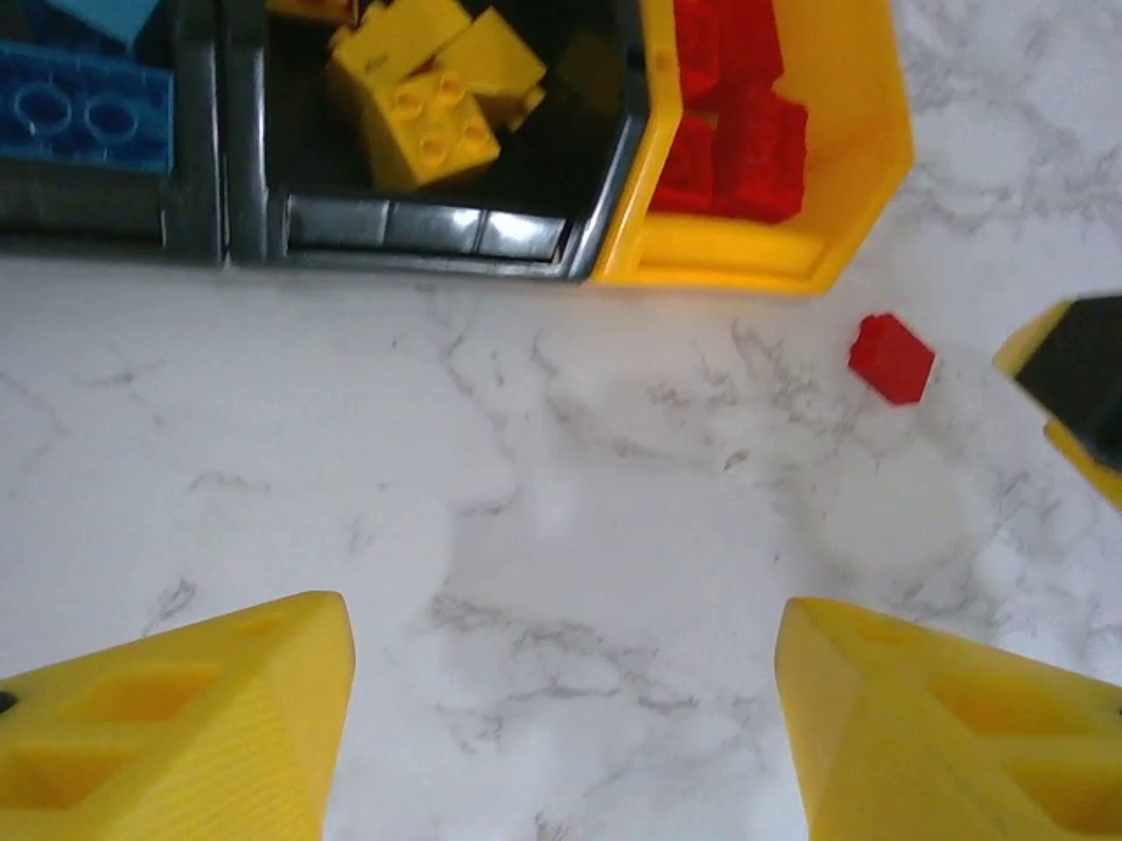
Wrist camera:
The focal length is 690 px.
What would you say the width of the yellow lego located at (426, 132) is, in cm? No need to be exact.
4

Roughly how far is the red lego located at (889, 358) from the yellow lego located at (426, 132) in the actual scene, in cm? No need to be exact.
25

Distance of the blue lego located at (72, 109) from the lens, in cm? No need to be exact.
19

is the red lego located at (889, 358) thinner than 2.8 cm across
No

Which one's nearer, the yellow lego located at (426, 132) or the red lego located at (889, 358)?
yellow lego

